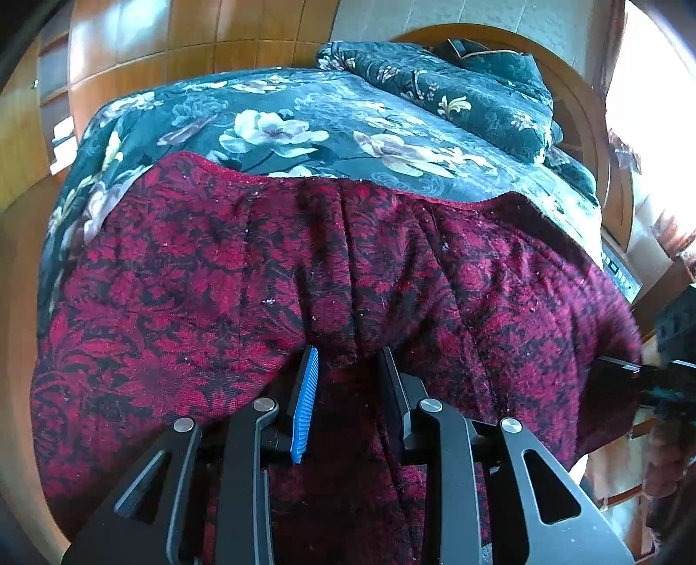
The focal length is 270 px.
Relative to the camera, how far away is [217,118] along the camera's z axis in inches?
13.24

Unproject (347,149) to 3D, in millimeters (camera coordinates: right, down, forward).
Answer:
(-1, -222, 382)

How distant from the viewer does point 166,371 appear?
0.097 m

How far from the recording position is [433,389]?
111 mm

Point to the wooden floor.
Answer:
[21, 347]

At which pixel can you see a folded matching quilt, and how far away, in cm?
(457,82), 72.4 cm

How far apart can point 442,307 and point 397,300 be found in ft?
0.079

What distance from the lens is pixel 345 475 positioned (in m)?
0.088

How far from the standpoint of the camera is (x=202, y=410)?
90 mm

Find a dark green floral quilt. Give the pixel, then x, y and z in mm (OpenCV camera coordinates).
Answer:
(304, 126), at (-79, -297, 418)

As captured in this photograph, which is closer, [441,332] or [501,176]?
[441,332]

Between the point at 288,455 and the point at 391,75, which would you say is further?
the point at 391,75

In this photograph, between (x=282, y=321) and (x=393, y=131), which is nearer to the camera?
(x=282, y=321)

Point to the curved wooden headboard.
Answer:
(578, 104)

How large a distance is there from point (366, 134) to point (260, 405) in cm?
50.7

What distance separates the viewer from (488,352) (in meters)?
0.117

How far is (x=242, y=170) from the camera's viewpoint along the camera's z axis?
28.6cm

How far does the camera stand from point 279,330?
12.0cm

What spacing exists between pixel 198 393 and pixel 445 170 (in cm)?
46.3

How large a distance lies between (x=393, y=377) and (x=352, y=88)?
39.85 inches

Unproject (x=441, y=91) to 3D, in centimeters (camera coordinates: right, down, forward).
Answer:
(34.1, -72.4, 73.3)
